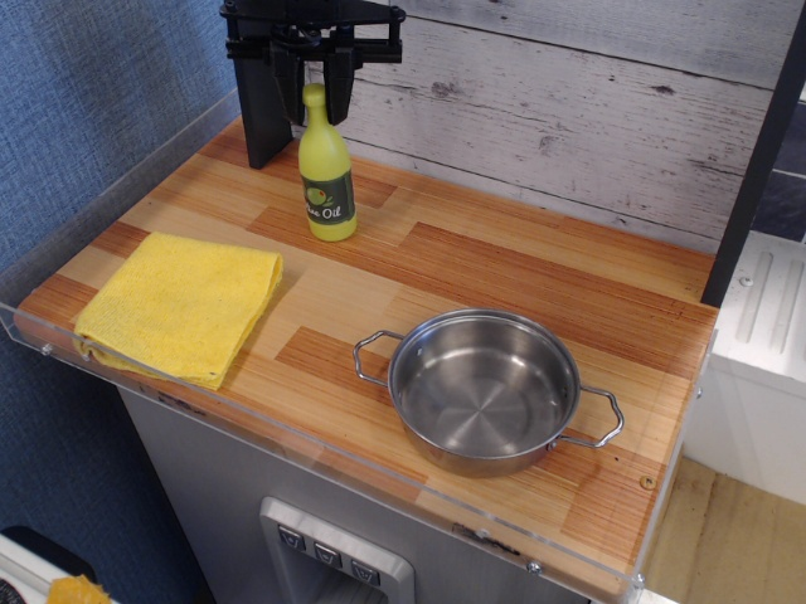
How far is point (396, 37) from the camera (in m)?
0.44
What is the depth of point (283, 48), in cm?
43.3
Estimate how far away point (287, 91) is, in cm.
45.3
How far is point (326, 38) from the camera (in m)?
0.45
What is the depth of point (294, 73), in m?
0.44
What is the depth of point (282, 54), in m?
0.43
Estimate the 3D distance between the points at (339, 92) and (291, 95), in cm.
2.9
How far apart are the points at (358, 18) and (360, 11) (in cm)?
0.7
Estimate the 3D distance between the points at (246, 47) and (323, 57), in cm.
4.4
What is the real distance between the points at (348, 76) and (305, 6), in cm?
4.6
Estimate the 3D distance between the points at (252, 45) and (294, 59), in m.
0.03
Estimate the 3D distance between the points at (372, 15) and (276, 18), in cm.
5.3
